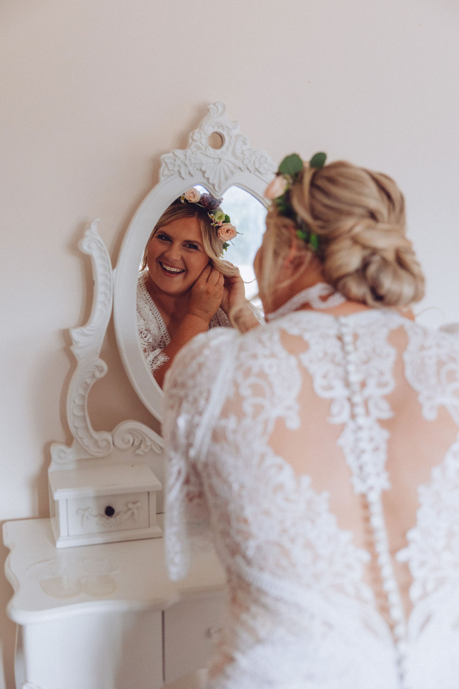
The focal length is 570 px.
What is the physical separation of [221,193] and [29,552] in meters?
1.12

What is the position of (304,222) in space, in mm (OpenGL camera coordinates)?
(134, 217, -1014)

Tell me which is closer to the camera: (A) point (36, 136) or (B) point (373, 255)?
(B) point (373, 255)

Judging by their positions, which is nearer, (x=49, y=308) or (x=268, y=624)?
(x=268, y=624)

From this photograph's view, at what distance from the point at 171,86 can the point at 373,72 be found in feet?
2.31

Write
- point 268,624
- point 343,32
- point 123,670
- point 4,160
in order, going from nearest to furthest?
point 268,624 → point 123,670 → point 4,160 → point 343,32

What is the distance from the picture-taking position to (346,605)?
33.1 inches

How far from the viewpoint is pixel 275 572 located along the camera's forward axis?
2.81 feet

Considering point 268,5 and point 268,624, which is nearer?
point 268,624

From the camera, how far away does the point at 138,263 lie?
1651 millimetres

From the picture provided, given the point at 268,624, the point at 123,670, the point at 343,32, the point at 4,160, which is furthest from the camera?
the point at 343,32

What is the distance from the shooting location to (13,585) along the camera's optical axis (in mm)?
1307

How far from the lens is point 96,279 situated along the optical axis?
5.31 feet

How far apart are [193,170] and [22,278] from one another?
0.58 meters

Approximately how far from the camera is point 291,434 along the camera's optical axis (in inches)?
33.9

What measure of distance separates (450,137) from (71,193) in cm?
131

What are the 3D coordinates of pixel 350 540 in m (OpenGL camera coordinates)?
(0.18, -0.29, -0.86)

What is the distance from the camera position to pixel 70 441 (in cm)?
169

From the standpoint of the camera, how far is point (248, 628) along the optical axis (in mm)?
873

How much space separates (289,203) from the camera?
1.07 metres

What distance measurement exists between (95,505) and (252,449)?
80cm

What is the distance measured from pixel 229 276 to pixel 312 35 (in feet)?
2.76

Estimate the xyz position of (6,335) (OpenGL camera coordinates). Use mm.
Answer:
(-632, 26, -1626)
